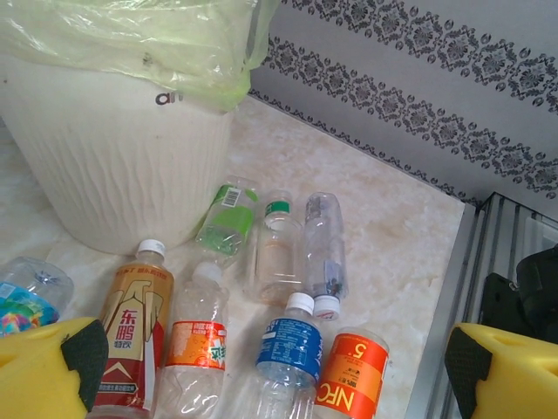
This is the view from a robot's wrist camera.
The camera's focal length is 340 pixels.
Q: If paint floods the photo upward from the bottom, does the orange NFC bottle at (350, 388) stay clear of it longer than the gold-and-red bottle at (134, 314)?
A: no
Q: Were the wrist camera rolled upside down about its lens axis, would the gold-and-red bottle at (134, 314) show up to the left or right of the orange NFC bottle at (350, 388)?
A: right
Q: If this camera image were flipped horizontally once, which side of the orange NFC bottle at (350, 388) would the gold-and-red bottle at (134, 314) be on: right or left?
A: right
